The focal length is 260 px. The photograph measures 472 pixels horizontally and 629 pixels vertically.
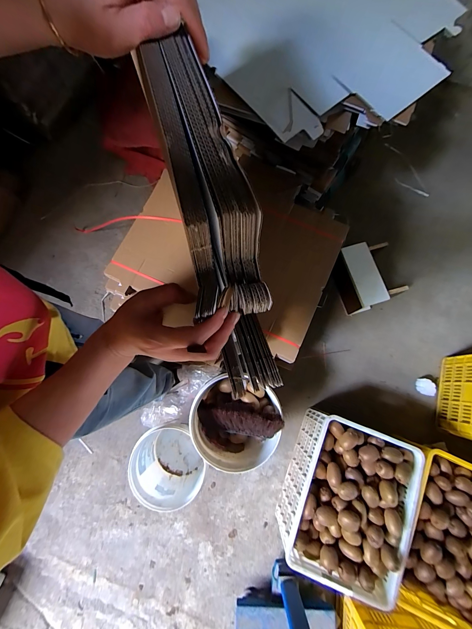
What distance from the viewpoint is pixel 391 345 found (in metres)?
1.163

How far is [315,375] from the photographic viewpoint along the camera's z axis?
114.4 cm

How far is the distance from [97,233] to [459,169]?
1.899 meters

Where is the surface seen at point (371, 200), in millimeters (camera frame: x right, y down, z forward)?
(695, -586, 1330)

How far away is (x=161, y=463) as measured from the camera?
1.102 metres

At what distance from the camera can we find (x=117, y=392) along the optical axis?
641mm

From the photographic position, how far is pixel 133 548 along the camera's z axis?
3.383 feet

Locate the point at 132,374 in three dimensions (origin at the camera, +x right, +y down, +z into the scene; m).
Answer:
(-0.301, 0.174, 0.753)

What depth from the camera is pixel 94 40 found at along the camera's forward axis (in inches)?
8.50

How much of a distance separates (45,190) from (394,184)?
174.9 cm

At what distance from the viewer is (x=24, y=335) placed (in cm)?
29.2

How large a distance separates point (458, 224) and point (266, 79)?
1213mm

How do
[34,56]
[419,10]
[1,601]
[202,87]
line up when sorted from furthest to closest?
1. [34,56]
2. [1,601]
3. [419,10]
4. [202,87]

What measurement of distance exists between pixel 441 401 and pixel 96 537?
59.42 inches

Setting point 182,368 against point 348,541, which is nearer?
point 348,541

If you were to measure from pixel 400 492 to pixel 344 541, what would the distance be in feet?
0.767

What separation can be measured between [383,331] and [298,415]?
54.3 cm

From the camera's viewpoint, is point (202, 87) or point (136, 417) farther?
point (136, 417)

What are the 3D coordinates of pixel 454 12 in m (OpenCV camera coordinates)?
(0.645, -0.893, 0.766)

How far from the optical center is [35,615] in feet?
3.288

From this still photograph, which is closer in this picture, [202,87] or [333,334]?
[202,87]

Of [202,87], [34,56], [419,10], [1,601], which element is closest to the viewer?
[202,87]

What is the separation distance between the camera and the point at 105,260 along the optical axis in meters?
1.268
